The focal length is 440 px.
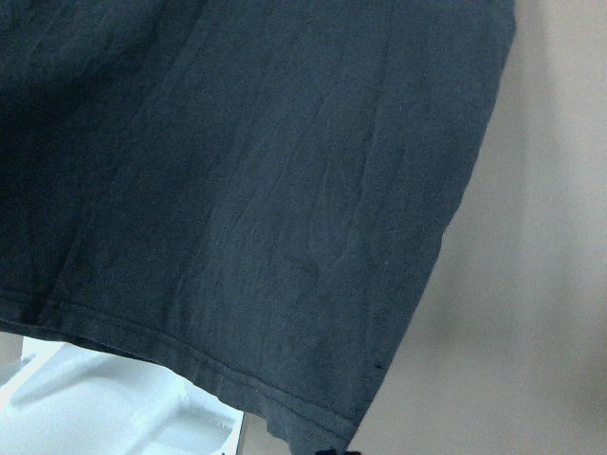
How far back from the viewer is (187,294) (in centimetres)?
29.4

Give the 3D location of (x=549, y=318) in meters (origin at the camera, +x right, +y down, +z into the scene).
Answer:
(0.196, 0.074, 0.350)

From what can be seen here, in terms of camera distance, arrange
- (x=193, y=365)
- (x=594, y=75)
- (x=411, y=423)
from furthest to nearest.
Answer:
(x=411, y=423)
(x=594, y=75)
(x=193, y=365)

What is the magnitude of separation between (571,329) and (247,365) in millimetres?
258

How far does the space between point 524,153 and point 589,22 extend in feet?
0.358

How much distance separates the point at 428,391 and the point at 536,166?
0.206 metres

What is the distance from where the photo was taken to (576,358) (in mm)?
348

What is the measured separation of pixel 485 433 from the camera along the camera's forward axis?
1.199 feet

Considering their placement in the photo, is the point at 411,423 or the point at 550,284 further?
the point at 411,423

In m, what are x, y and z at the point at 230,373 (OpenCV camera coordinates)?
(-0.046, 0.093, 0.276)

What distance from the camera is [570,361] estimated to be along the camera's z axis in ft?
1.143

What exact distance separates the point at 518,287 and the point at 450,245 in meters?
0.063

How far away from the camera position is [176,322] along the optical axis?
28.9 cm

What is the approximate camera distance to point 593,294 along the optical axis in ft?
1.123

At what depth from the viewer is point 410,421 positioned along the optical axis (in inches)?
14.89

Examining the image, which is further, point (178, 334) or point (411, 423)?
point (411, 423)

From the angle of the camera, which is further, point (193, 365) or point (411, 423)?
point (411, 423)

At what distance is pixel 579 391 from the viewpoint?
0.349 metres

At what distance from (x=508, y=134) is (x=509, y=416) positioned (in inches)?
9.11

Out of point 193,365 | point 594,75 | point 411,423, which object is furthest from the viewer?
point 411,423

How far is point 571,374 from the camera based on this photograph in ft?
1.145

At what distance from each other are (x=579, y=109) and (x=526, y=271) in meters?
0.133

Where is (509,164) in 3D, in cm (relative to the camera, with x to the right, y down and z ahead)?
(16.5, -5.0, 35.2)
